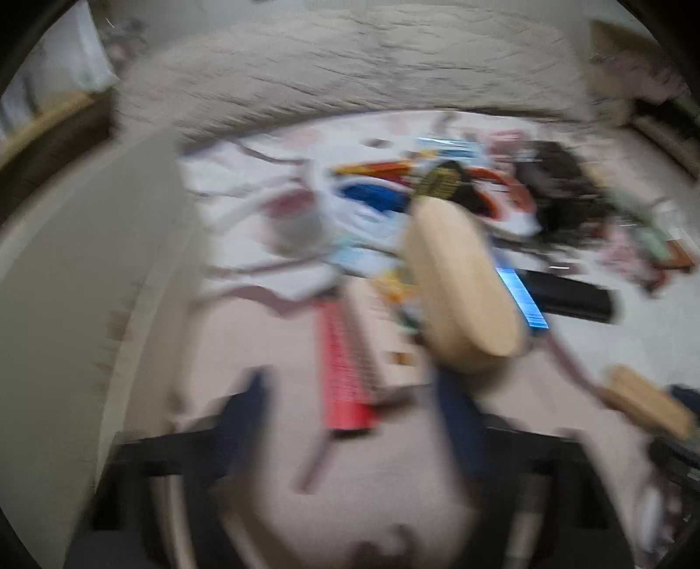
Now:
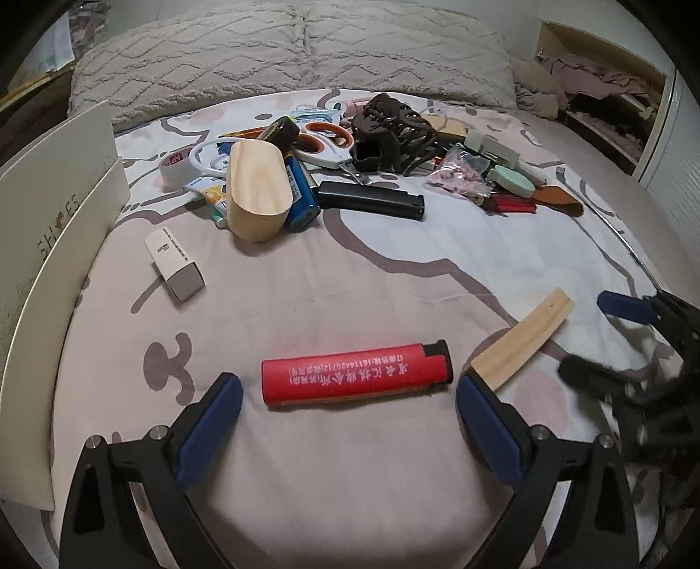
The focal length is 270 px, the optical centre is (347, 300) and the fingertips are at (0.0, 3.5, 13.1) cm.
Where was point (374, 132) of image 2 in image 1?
[562, 197]
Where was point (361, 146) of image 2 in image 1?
[548, 213]
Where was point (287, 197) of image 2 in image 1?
[517, 317]
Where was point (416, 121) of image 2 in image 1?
[592, 183]
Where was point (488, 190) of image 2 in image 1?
[654, 270]
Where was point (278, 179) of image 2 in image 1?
[496, 283]
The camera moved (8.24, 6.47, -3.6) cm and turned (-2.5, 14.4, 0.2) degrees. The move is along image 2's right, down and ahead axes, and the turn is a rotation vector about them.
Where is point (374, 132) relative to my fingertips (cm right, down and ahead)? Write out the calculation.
Match in image 1: (562, 197)
Lens distortion: too large to triangulate
Depth ≈ 19.3 cm
Right of the camera ≈ 2.3 cm
Down from the camera ≈ -14.1 cm
From the fingertips = (right, down, depth) - fingertips = (2.3, -14.1, 19.3) - (0.0, 3.5, 13.1) = (2.3, -17.6, 6.2) cm
If I closed now, would that point be between the fingertips? no
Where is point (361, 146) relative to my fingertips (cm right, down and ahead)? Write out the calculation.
Match in image 1: (548, 213)
Lens distortion: too large to triangulate
Depth ≈ 20.1 cm
Right of the camera ≈ 1.2 cm
Down from the camera ≈ -13.1 cm
From the fingertips = (right, down, depth) - fingertips = (1.2, -13.1, 20.1) - (0.0, 3.5, 13.1) = (1.2, -16.6, 7.0) cm
If I closed now, would that point be between the fingertips? no
